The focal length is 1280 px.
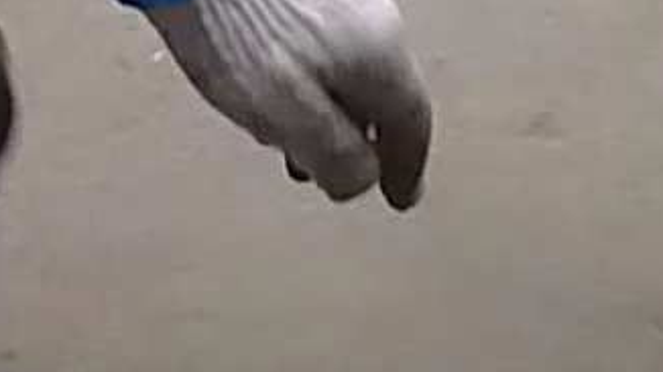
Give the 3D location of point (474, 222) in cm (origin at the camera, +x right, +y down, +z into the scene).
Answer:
(8.7, 2.2, 78.4)

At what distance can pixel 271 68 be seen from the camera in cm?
43.8

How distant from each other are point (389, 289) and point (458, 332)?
48 millimetres

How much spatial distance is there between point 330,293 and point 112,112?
17.4 cm

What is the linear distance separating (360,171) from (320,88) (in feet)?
0.164

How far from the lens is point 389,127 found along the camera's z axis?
497mm

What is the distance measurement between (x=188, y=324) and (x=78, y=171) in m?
0.116

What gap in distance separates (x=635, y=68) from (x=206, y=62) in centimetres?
45.4

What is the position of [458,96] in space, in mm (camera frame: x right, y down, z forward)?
(80, -56, 816)

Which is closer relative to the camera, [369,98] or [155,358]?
[369,98]

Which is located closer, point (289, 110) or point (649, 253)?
point (289, 110)

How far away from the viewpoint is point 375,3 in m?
0.463

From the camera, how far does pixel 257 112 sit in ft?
1.472

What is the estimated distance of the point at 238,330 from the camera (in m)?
0.741

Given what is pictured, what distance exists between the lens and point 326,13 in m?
0.445

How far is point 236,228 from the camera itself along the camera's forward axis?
77.0cm

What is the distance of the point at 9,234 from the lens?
0.741 m

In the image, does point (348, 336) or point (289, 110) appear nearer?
point (289, 110)

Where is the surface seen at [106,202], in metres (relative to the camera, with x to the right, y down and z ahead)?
(-0.135, 0.010, 0.762)

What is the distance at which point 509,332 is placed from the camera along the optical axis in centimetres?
75.2

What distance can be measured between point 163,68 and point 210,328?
6.69 inches
